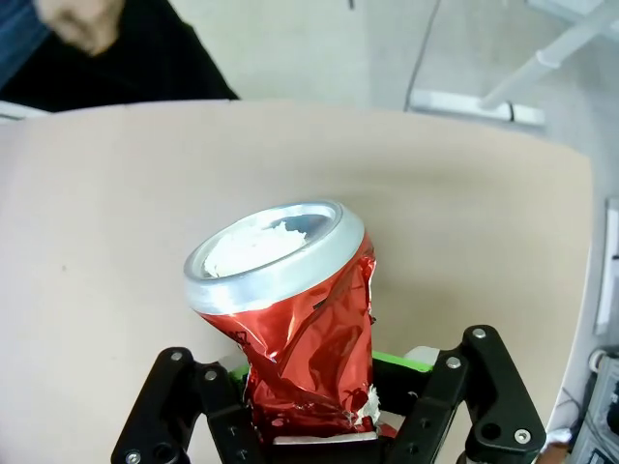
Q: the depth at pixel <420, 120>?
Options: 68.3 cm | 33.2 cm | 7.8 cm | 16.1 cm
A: 16.1 cm
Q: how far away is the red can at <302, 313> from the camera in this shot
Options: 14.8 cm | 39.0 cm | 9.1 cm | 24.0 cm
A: 9.1 cm
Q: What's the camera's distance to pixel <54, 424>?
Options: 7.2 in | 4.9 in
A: 7.2 in
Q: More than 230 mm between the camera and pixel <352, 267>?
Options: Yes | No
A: No
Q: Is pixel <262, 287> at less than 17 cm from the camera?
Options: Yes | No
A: Yes
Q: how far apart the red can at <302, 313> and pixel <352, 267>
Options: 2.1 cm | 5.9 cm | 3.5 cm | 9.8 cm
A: 2.1 cm
